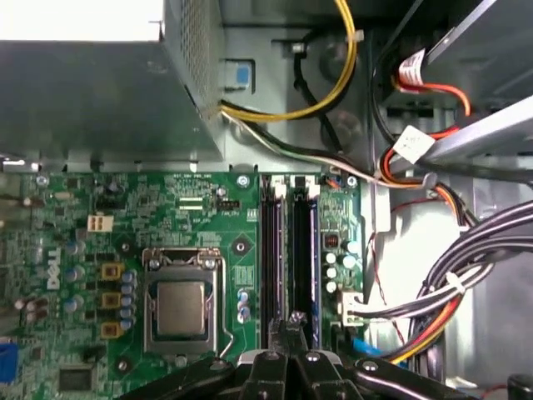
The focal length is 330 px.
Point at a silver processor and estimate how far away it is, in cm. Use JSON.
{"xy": [181, 307], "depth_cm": 20.7}
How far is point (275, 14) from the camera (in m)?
0.224
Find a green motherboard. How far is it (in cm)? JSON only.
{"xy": [191, 208], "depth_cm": 21.8}
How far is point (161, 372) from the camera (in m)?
0.210
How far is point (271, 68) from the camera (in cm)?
23.7
